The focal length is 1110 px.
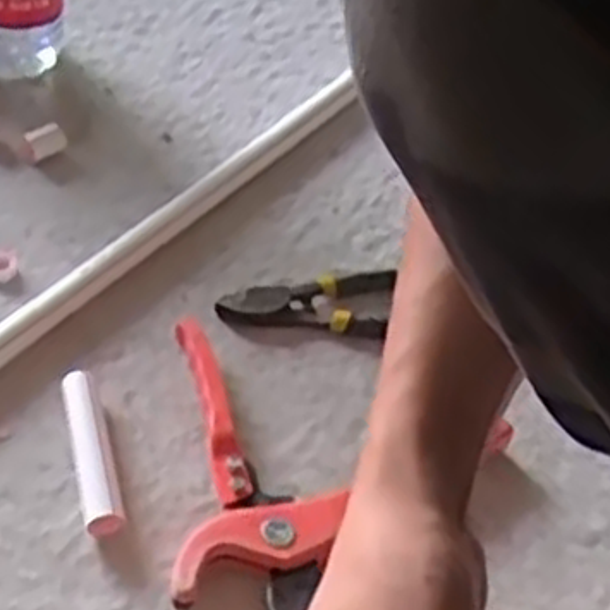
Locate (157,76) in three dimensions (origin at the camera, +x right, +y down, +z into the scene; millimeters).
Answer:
(-118, -184, 881)

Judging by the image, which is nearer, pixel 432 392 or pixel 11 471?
pixel 432 392

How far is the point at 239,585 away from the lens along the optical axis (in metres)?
0.55

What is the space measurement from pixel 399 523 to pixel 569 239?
0.640ft

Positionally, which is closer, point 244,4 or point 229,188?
point 229,188

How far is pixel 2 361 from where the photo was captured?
62.4 centimetres

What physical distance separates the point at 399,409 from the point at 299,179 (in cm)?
37.9

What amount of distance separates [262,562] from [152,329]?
7.02 inches

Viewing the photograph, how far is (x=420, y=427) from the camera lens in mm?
443

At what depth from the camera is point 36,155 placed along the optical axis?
0.76 metres

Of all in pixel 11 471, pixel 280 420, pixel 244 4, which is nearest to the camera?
pixel 11 471

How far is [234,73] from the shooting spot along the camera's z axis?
89.3 cm

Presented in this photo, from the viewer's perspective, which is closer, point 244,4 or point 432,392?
point 432,392

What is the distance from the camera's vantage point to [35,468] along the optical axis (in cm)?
58.9

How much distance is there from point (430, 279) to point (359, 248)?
0.29 m

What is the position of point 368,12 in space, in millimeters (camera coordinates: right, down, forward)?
(14, -65, 247)

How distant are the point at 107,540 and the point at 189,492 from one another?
0.05m

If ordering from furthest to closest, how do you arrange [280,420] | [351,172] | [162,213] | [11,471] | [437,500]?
[351,172], [162,213], [280,420], [11,471], [437,500]

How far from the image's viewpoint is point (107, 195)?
0.76 metres

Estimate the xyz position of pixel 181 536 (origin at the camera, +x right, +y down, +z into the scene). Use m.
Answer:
(-0.064, 0.118, 0.576)

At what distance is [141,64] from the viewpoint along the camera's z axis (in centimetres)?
88.7

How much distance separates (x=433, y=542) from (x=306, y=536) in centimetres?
15.1

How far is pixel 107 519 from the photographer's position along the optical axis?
56.2 centimetres
